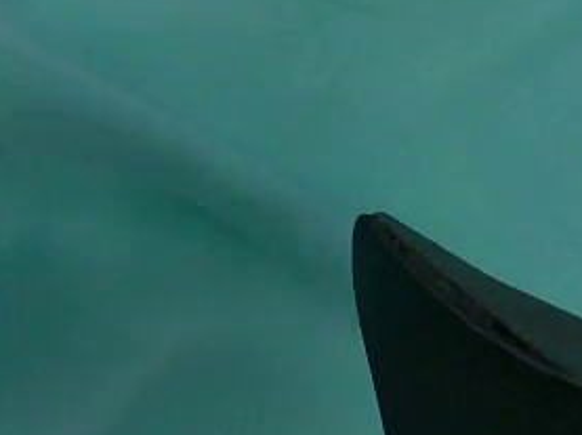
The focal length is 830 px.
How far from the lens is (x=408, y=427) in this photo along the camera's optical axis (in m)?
0.12

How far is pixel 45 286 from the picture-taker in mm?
199

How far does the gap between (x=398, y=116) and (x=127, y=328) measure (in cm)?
8.9

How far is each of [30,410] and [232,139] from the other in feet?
0.28

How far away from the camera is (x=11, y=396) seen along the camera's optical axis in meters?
0.20

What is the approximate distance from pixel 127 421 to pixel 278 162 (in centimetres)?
7.6

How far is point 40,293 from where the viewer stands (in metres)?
0.20

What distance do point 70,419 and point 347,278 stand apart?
79 millimetres

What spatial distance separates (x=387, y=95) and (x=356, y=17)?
0.072 feet

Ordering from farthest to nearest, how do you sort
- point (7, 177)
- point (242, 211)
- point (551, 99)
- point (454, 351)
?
1. point (551, 99)
2. point (242, 211)
3. point (7, 177)
4. point (454, 351)

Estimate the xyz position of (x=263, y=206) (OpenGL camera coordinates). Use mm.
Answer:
(-7, 3, -214)

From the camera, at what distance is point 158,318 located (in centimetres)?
21.0

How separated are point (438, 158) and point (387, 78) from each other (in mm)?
26

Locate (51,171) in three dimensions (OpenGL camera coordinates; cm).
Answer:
(-5.8, 1.1, -19.4)

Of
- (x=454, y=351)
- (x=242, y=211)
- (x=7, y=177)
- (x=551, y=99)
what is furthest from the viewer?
(x=551, y=99)

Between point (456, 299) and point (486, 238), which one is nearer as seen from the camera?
point (456, 299)

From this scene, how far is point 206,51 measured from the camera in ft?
0.66

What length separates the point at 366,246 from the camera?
148 millimetres

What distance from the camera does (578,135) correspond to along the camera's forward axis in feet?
0.79

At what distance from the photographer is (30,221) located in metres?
0.20

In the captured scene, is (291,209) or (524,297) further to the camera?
(291,209)

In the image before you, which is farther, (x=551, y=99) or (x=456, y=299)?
(x=551, y=99)

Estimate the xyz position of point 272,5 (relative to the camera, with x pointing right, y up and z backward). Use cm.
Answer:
(-0.5, 5.3, -20.7)
